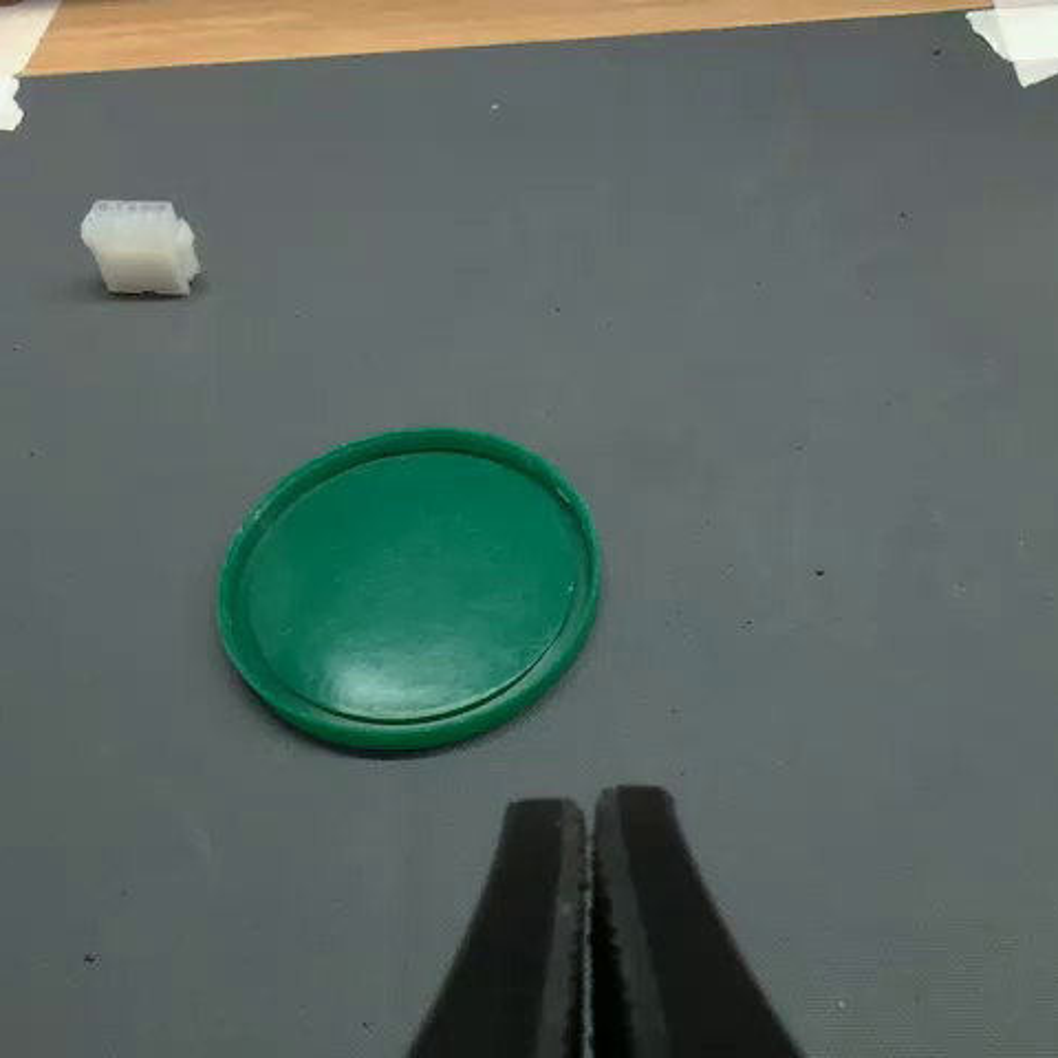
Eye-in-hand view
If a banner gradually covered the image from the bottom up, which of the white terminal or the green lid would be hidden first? the green lid
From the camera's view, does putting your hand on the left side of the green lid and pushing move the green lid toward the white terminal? no
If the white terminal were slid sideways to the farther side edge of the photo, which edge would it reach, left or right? right
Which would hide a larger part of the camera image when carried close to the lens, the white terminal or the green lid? the green lid
